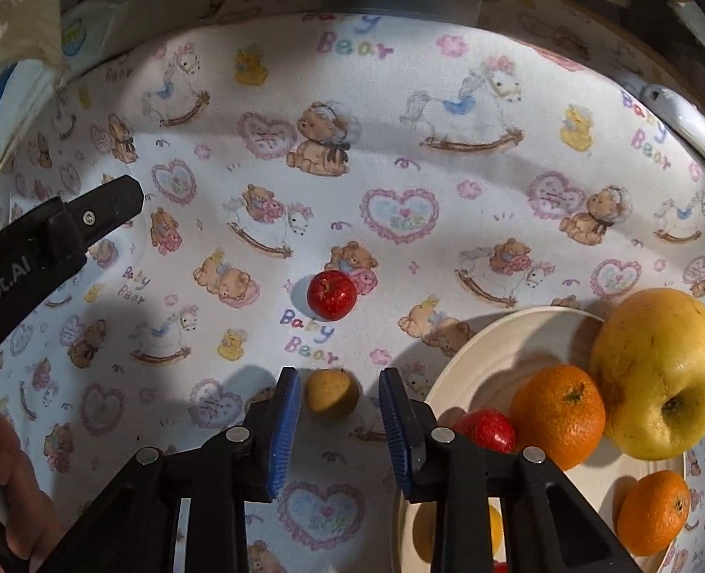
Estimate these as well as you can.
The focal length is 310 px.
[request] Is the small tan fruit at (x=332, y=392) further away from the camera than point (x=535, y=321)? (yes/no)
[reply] No.
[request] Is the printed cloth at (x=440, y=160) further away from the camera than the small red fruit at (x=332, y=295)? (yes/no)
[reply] No.
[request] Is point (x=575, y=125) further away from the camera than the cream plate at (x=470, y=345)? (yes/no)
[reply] No.
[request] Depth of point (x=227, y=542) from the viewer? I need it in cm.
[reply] 3.6 centimeters.
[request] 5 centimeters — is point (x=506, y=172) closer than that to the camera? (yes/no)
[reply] No.
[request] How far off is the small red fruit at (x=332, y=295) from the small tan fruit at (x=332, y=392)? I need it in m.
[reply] 0.052 meters.
